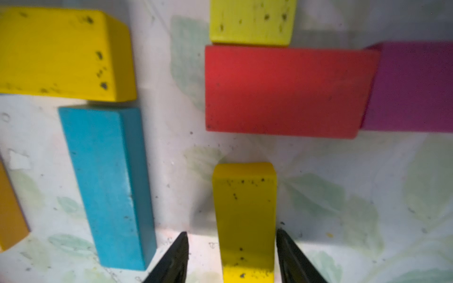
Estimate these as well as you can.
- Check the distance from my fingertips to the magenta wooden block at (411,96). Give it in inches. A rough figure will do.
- 4 in
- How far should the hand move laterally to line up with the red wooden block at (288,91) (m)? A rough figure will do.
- Right: 0.02 m
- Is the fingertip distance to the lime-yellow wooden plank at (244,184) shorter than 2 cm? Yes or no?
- No
